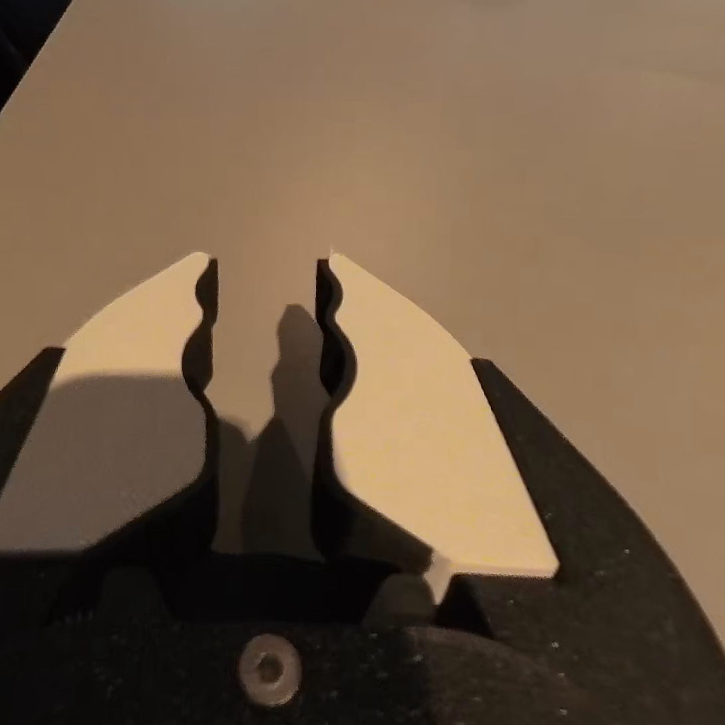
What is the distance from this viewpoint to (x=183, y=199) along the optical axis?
0.194m

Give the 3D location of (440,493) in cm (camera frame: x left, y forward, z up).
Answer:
(-0.9, 7.7, -1.7)

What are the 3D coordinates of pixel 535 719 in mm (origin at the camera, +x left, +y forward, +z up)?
(-14, 56, -31)

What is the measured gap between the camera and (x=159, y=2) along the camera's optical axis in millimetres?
233

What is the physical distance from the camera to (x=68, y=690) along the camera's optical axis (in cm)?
4.8

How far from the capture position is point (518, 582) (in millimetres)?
70

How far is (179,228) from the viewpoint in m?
0.189

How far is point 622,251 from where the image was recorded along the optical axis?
9.05 inches

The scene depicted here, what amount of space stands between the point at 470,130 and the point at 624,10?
14.3 cm

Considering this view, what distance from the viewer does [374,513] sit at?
7.3cm

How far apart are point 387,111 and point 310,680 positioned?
23.2 centimetres

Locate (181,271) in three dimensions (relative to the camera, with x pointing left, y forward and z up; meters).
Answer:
(0.040, 0.110, 0.020)

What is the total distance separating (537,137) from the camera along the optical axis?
0.247 m

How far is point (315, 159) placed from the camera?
216mm
